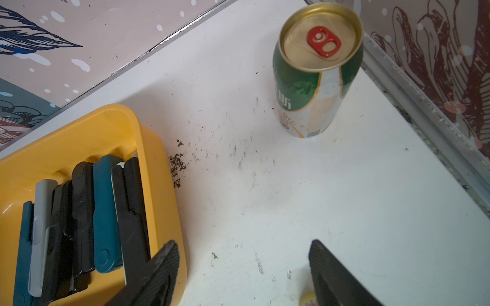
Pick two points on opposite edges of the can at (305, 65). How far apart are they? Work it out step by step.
True size ~ 6.0 cm
Endpoints: (273, 55), (352, 81)
Size in pixels = sqrt((352 - 273)**2 + (81 - 55)**2) = 83 px
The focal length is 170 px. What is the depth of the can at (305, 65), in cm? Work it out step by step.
Depth = focal length * true size / size in pixels = 170 * 6.0 / 83 = 12.3 cm
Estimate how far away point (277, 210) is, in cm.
20.5
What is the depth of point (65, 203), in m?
0.235
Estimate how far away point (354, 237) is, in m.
0.181
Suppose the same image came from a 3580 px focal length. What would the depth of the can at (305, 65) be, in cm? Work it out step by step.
Depth = focal length * true size / size in pixels = 3580 * 6.0 / 83 = 258.8 cm
